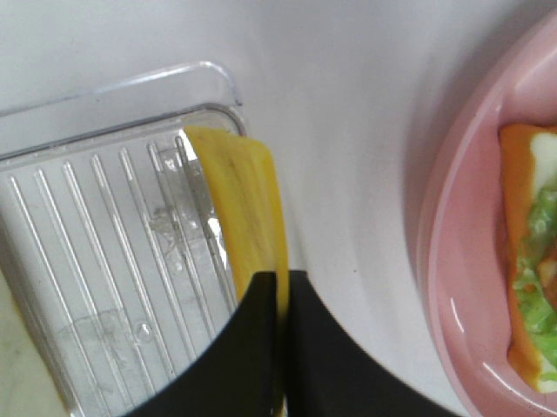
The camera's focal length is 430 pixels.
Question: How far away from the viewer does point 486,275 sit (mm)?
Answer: 180 mm

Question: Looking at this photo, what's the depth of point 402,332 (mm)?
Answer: 191 mm

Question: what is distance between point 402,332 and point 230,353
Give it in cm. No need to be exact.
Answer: 13 cm

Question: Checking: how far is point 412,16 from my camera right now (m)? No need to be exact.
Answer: 0.16 m

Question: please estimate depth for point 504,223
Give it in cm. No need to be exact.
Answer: 17 cm

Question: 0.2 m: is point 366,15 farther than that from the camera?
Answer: no

